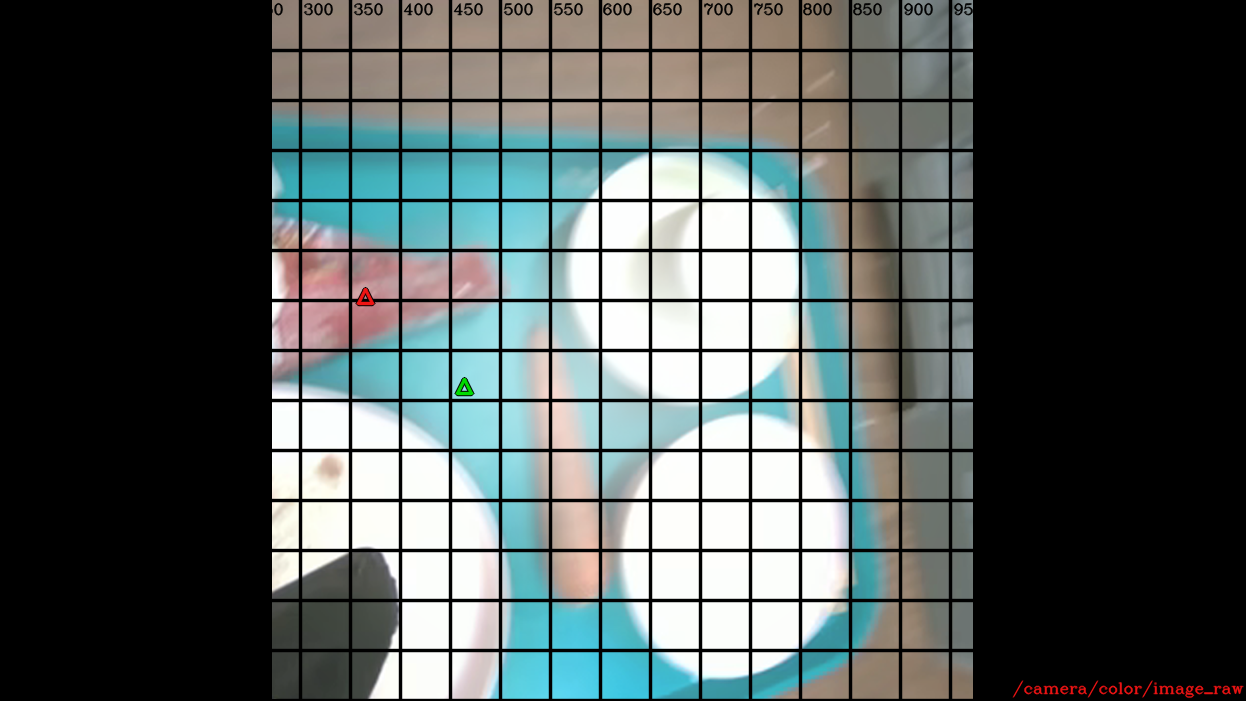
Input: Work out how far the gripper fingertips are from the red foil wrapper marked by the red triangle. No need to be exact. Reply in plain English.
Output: The straight-line distance between the gripper tips and the red foil wrapper marked by the red triangle is 23 cm.
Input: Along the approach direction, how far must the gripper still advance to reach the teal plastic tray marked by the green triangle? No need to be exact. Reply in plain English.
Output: The remaining forward travel before the fingers are even with the teal plastic tray marked by the green triangle is 19 cm.
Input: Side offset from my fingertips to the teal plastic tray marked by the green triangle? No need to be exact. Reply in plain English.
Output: Lining my fingers up with the teal plastic tray marked by the green triangle takes a sideways move of 11 cm to the left.
